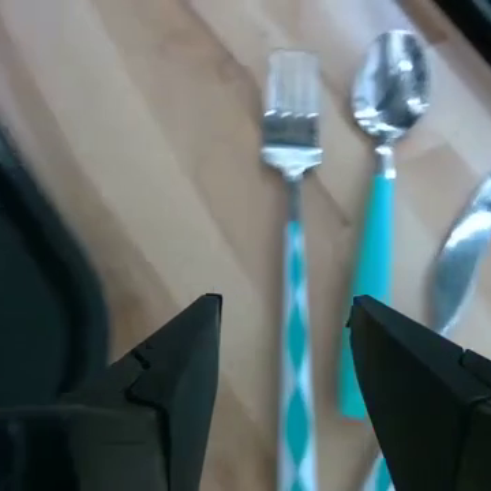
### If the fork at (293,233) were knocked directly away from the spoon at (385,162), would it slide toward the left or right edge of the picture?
Left

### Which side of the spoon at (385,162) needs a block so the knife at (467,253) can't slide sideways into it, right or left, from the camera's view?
Right

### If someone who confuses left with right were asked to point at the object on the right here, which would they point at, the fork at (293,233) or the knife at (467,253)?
The fork

